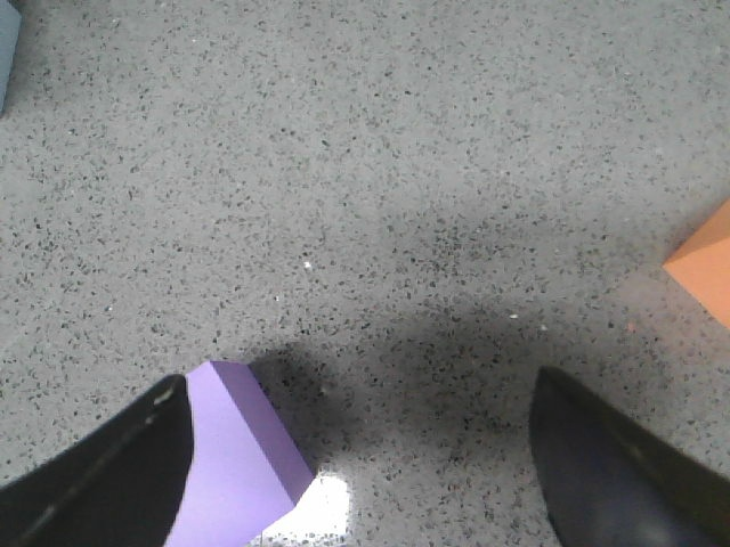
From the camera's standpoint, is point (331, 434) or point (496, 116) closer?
point (331, 434)

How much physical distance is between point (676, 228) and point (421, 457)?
0.161 metres

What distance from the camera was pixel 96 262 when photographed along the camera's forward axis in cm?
27.0

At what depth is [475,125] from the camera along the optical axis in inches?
11.10

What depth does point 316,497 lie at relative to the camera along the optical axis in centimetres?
24.5

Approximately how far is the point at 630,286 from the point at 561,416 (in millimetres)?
186

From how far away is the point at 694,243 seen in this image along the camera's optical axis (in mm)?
252

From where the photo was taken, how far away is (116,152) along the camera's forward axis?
0.927 ft

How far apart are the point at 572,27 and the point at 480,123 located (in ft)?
0.237

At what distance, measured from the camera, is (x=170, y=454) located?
0.102m

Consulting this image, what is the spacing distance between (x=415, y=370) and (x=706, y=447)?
130mm

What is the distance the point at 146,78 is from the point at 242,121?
5.6 centimetres

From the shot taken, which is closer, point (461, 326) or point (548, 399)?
point (548, 399)

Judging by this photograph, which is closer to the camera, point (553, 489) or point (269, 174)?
point (553, 489)

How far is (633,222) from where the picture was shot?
0.270 metres

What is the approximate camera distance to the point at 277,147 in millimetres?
281

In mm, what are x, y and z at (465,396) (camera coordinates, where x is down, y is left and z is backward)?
(61, -47, -253)

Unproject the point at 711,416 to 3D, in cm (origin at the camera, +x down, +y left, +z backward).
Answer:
(6.9, -15.4, -25.0)

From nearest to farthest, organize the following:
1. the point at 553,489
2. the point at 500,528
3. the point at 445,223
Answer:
1. the point at 553,489
2. the point at 500,528
3. the point at 445,223

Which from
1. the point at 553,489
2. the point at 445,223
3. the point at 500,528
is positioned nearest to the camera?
the point at 553,489

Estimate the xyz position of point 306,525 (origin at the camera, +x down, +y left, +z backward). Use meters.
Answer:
(0.114, 0.024, -0.243)

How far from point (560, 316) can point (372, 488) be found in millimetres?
115

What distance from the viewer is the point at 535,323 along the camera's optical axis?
26.0 cm
